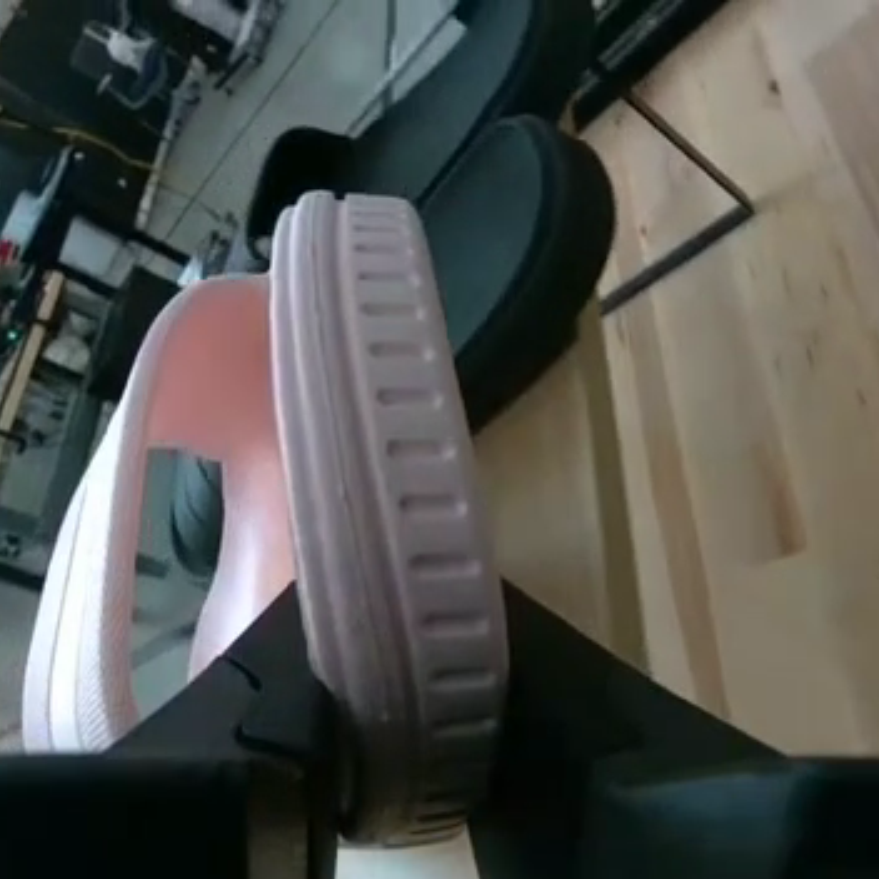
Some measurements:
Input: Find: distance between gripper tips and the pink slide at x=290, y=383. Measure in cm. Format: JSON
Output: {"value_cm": 3.8}
